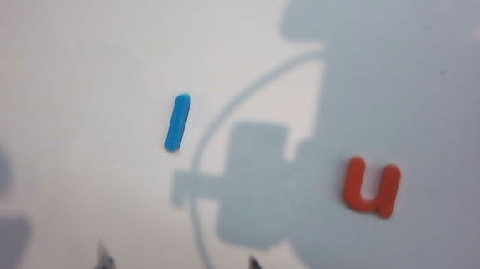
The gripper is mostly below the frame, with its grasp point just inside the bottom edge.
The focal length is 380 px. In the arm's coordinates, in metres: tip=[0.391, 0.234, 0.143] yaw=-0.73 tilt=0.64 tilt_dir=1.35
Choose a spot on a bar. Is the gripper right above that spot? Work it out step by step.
Bar: at (179, 122)
Spot straight below the gripper: (272, 192)
Error right in the image ≈ -0.051 m
Error up in the image ≈ 0.035 m
Image right, in the arm's axes = (cos(yaw), sin(yaw)) = (cos(-0.73), sin(-0.73)) = (0.745, -0.667)
Image up, in the arm's axes = (-sin(yaw), cos(yaw)) = (0.667, 0.745)
Move = error right × image right + error up × image up = -0.051 × (0.745, -0.667) + 0.035 × (0.667, 0.745) = (-0.015, 0.060) m
New position = tip + move = (0.391, 0.234) + (-0.015, 0.060) = (0.376, 0.294) m
Distance to move = √((-0.015)² + 0.060²) = 0.062 m
Lined up (within 0.02 m)? 0.062 ≥ 0.02, so no
